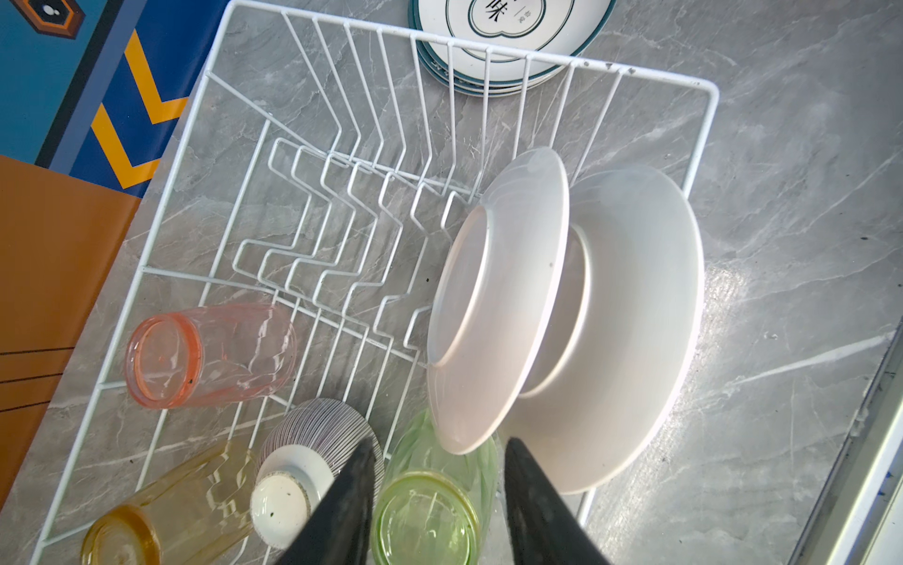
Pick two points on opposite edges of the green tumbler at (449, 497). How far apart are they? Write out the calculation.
Real span: about 6.7 cm
Opposite edges: (383, 482), (492, 508)
Span in pixels = sqrt((492 - 383)^2 + (508 - 482)^2) = 112 px
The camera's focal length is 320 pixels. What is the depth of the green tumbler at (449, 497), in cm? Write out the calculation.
Distance from the camera = focal length * real span / span in pixels = 320 * 6.7 / 112 = 19.1 cm
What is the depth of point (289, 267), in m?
0.335
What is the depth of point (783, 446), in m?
0.239
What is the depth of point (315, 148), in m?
0.341
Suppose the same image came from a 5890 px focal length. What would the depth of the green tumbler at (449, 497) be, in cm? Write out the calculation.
Distance from the camera = focal length * real span / span in pixels = 5890 * 6.7 / 112 = 352.3 cm
